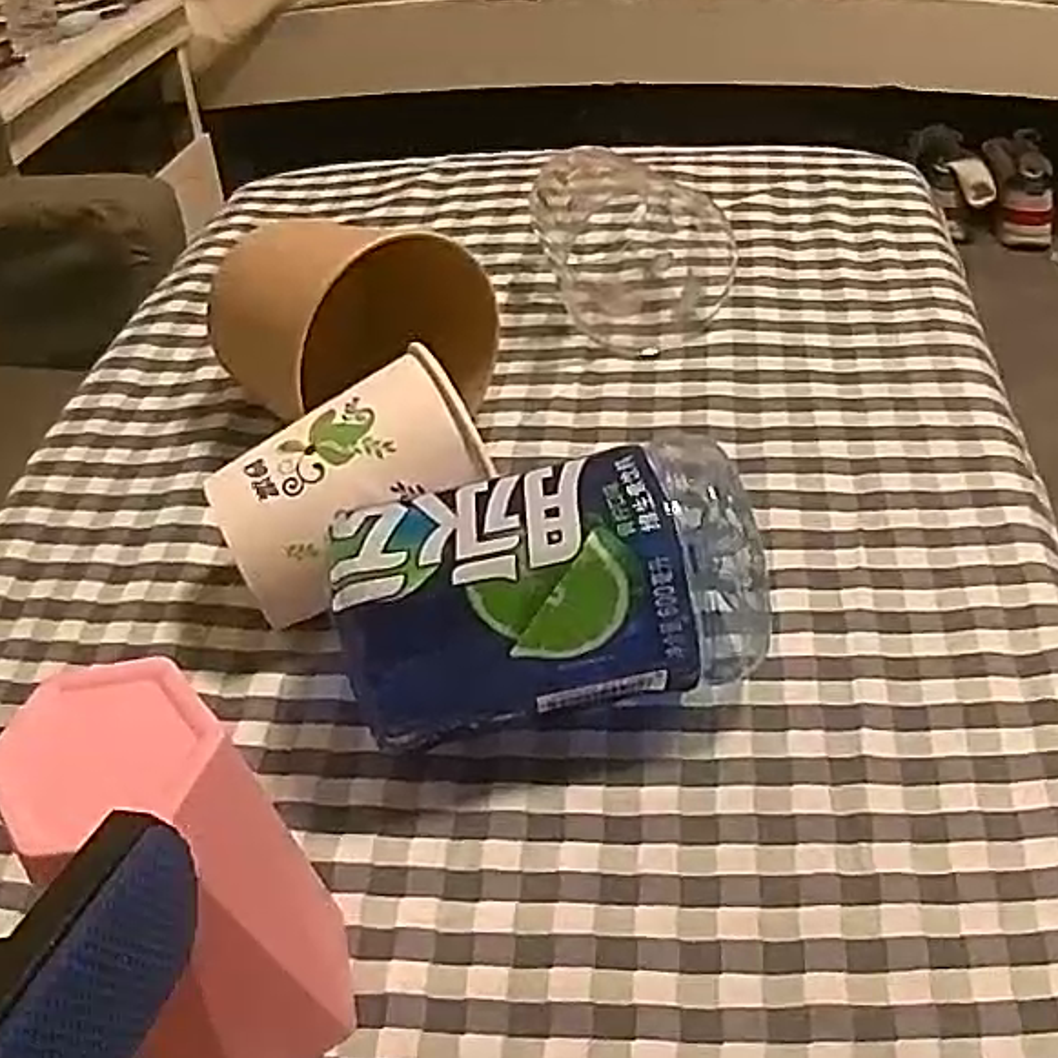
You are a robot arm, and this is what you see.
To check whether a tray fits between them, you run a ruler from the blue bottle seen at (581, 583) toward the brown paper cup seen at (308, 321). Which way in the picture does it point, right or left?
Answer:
Left.
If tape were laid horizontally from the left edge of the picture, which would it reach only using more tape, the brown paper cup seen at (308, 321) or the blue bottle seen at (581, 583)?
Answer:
The blue bottle.
